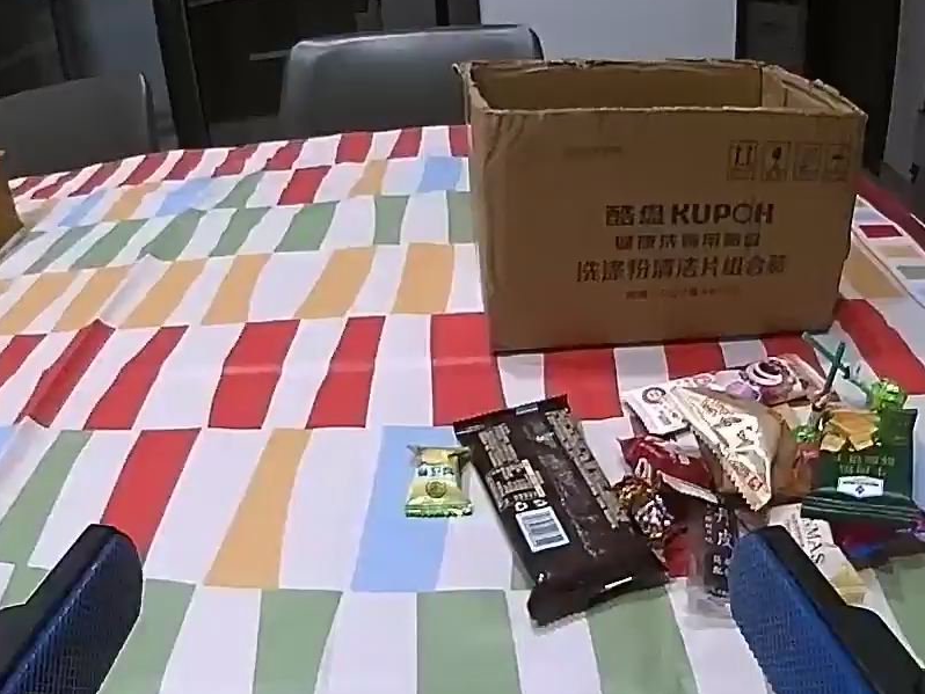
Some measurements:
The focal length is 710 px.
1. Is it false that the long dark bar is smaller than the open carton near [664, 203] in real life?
No
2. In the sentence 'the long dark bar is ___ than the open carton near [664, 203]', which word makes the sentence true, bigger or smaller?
Smaller
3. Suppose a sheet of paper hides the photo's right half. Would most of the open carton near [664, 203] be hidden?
Yes
